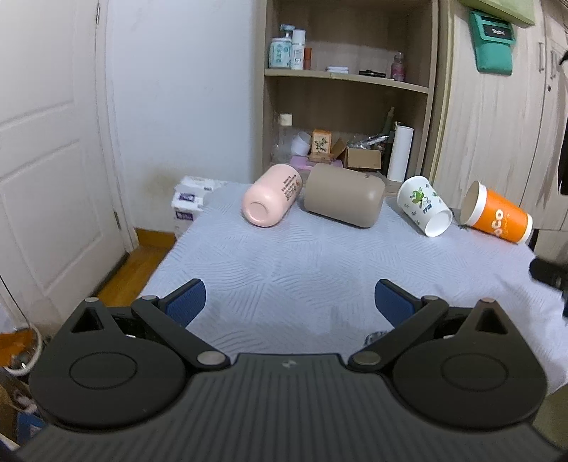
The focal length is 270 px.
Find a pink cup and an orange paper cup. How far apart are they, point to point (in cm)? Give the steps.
Pink cup: pixel (272, 200), depth ~ 33.8 cm
Orange paper cup: pixel (496, 218), depth ~ 33.9 cm
Difference in the image plane ~ 36.9 cm
Depth difference = 33.9 - 33.8 = 0.1 cm
Total distance = sqrt(difference in the image plane**2 + depth difference**2) = sqrt(36.9**2 + 0.1**2) = 36.9 cm
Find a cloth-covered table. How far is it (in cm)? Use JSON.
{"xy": [320, 269], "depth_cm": 29.2}
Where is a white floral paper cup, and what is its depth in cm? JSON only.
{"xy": [424, 204], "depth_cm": 35.4}
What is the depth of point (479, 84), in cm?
50.0
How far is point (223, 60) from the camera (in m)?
0.937
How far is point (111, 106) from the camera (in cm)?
101.9
